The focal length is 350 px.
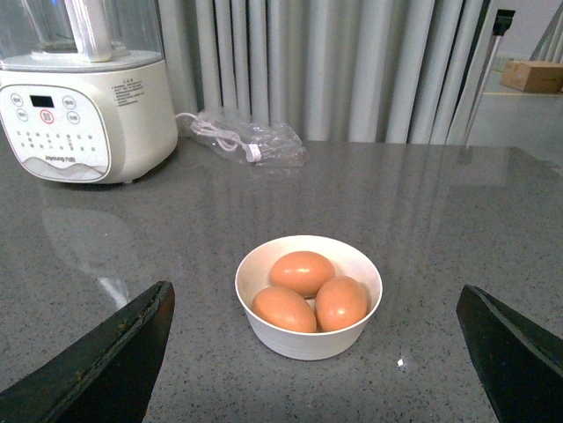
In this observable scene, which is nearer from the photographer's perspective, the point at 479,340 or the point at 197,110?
the point at 479,340

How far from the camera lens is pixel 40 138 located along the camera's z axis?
0.472 metres

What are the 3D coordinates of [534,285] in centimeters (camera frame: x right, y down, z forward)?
(25.9, 7.1, 35.5)

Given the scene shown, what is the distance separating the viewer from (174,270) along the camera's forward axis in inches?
14.42

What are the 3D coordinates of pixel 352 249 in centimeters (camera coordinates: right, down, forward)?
(6.3, 3.1, 31.7)

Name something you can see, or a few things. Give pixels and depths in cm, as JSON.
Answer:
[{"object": "round white bowl", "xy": [308, 339], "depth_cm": 25.0}]

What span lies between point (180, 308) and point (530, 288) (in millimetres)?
345

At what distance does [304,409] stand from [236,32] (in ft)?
2.022

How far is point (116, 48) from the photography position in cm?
51.5

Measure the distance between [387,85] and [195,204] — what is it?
0.463m

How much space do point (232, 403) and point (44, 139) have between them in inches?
17.18

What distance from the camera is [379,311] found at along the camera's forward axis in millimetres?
321

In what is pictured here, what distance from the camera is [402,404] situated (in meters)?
0.246

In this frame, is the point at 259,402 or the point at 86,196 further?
the point at 86,196

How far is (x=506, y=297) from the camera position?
1.114ft

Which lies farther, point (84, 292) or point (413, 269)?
point (413, 269)

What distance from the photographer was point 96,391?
0.066 m

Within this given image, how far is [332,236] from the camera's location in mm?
426
